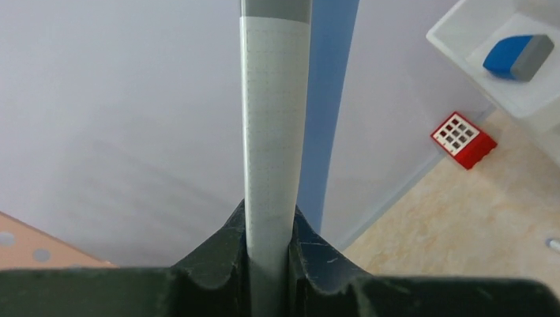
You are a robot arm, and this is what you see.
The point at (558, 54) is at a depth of 34.1cm.
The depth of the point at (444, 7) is 54.8cm.
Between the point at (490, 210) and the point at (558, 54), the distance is 27.2cm.
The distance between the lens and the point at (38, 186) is 61.4cm.
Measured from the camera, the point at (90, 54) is 51.2cm away.
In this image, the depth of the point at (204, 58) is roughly 54.0cm.
